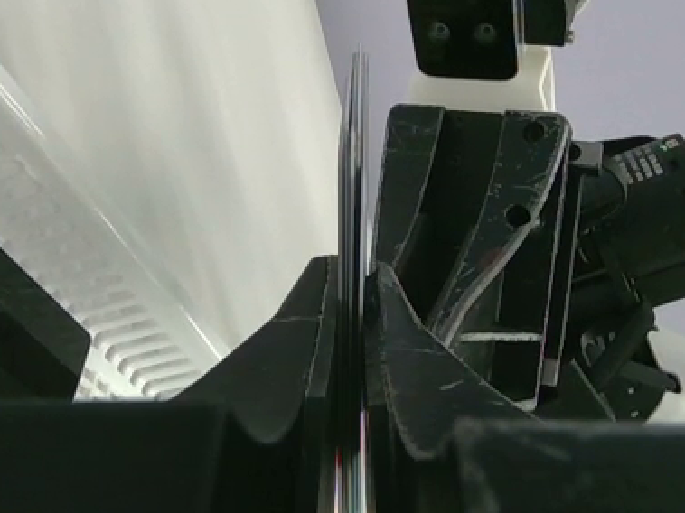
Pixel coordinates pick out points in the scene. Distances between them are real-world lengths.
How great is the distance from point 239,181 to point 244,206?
0.017 metres

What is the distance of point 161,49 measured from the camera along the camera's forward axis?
39.0 centimetres

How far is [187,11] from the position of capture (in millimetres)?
430

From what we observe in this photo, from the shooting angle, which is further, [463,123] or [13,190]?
[463,123]

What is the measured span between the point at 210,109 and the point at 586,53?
1.514ft

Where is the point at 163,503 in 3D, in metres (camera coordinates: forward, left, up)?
(0.032, 0.008, -0.011)

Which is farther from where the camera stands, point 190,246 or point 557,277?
point 190,246

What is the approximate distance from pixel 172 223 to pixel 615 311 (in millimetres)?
222

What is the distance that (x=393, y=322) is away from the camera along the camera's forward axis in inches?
4.24

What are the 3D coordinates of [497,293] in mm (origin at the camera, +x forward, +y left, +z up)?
(238, -52, -12)

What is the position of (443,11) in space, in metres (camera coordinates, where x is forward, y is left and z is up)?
(0.257, -0.038, 0.092)

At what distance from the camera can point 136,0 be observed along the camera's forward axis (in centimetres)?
37.2

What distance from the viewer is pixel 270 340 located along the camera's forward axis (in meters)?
0.100

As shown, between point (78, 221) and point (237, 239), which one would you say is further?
point (237, 239)

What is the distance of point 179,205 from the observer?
377 mm

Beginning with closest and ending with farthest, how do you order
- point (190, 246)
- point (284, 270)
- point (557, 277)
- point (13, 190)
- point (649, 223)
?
point (13, 190)
point (557, 277)
point (649, 223)
point (190, 246)
point (284, 270)

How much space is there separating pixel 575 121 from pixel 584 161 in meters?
0.527

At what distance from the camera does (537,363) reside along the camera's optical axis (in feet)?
0.785

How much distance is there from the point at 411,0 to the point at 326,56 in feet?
1.613

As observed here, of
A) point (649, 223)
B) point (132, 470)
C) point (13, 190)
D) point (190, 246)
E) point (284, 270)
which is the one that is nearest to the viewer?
point (132, 470)

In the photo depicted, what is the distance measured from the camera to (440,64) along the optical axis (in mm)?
274

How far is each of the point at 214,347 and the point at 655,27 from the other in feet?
2.007

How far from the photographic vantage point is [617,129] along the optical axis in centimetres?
73.5
